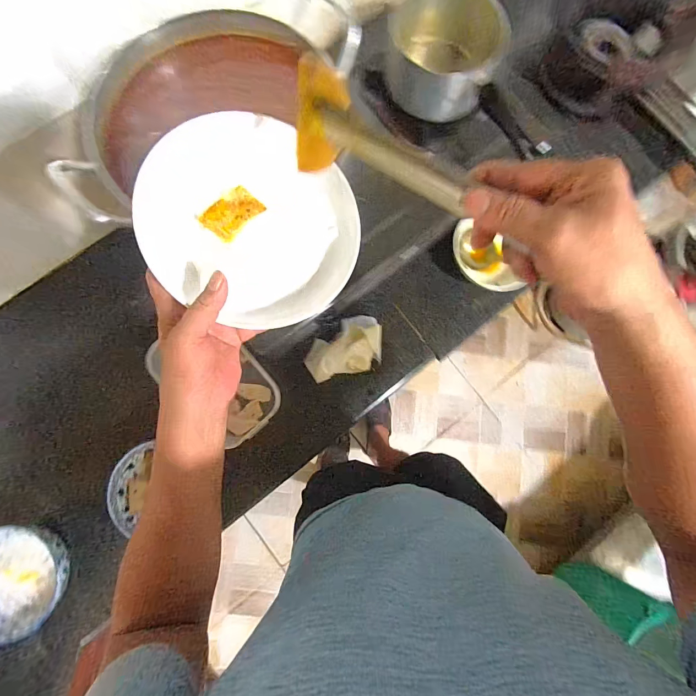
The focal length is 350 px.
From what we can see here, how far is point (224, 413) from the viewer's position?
0.337m

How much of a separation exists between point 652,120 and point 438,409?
101.7cm

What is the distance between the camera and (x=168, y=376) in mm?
295

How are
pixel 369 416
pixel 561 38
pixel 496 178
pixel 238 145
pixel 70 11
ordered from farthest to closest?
pixel 369 416 → pixel 561 38 → pixel 70 11 → pixel 238 145 → pixel 496 178

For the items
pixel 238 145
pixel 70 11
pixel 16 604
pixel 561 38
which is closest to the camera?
pixel 238 145

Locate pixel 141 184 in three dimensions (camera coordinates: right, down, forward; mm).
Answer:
(-173, -138, 293)

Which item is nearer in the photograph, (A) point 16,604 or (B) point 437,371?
(A) point 16,604

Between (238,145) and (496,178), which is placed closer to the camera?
(496,178)

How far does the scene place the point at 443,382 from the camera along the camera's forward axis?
54.16 inches

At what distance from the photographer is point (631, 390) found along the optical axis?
245 mm

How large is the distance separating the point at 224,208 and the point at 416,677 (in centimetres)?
37.6

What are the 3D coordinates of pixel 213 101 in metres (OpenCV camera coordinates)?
(-0.201, -0.368, 0.519)

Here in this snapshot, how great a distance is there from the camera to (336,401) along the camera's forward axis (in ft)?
2.337

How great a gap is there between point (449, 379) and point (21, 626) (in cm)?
128.2

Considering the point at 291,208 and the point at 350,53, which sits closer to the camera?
the point at 291,208

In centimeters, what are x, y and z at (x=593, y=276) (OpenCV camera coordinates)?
(14.4, -4.2, 20.4)

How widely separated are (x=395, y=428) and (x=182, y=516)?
1.088 metres

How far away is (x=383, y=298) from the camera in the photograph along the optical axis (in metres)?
0.716

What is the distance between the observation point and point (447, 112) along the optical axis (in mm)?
625

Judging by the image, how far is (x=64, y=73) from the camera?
477 mm

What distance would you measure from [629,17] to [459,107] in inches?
22.08

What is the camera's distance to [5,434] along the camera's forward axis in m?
0.817

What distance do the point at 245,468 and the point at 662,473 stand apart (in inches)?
23.91
